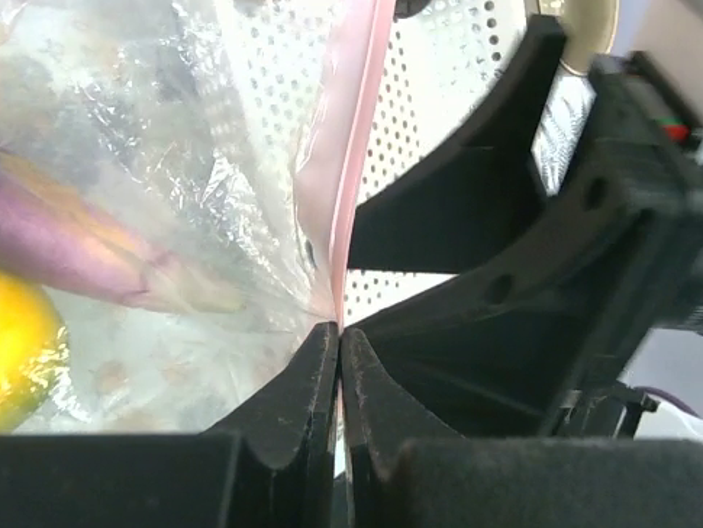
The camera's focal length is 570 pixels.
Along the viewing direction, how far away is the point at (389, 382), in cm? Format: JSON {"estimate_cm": 10.3}
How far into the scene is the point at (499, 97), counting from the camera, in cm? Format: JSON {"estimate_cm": 19.2}
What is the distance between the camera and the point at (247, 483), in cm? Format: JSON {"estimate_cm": 3.5}
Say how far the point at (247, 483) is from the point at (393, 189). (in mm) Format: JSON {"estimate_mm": 185}
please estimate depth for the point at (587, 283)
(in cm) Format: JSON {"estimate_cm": 13.8}
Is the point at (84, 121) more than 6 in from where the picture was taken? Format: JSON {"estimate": true}
